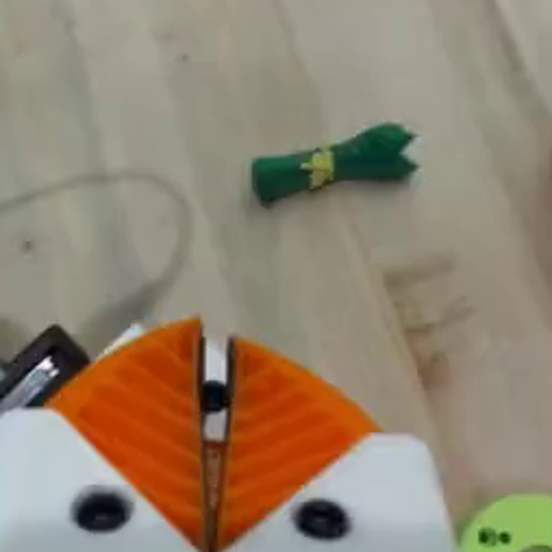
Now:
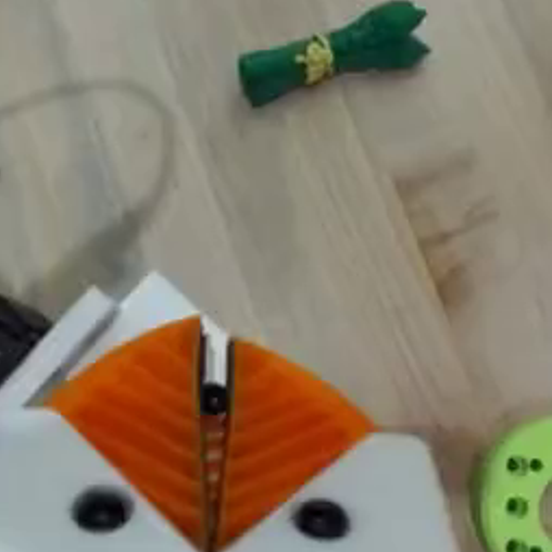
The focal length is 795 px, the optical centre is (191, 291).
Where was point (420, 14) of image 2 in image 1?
[410, 136]
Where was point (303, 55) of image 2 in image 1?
[307, 163]
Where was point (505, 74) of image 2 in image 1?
[482, 192]
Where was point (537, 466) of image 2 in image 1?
[506, 538]
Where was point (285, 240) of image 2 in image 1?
[285, 322]
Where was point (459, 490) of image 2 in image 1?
out of view
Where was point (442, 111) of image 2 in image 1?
[427, 220]
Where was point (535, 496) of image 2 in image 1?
out of view
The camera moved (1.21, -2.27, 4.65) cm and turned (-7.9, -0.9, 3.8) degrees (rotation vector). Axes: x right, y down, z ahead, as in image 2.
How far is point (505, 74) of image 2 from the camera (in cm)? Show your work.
Match in image 1: (482, 192)
Lens distortion: small
Without the rotation = (482, 192) rotated by (7.9, 0.9, -3.8) degrees = (494, 57)
Shift in y = 57 − 74 = -17 px
Pixels from centre = 57 − 291 = -234 px
Depth = (focal length × move down − pixels from centre × move ahead) ÷ shift = (795 × (-2.27) − (-234) × 4.65) ÷ (-17) = (-1804.65 − (-1088.1)) ÷ (-17) = -716.55 ÷ (-17) = 42.1 cm
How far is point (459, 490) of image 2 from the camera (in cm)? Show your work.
Match in image 1: out of view, so can't triangulate
Depth ≈ 39.4 cm
